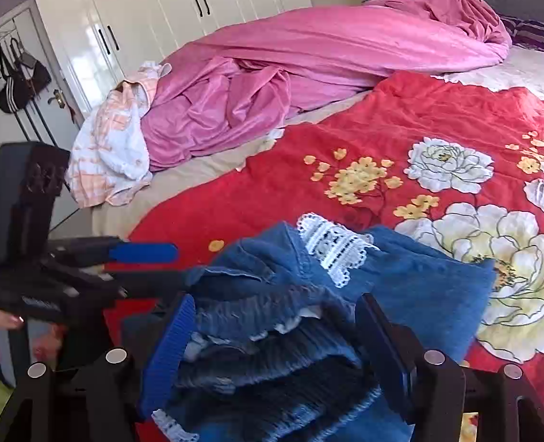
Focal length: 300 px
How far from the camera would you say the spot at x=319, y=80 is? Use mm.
654
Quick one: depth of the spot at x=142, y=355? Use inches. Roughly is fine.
3
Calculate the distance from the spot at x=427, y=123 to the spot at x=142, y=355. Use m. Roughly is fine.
0.49
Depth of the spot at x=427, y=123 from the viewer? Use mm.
416
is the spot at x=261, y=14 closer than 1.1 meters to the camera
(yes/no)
no
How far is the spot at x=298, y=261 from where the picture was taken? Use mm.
196
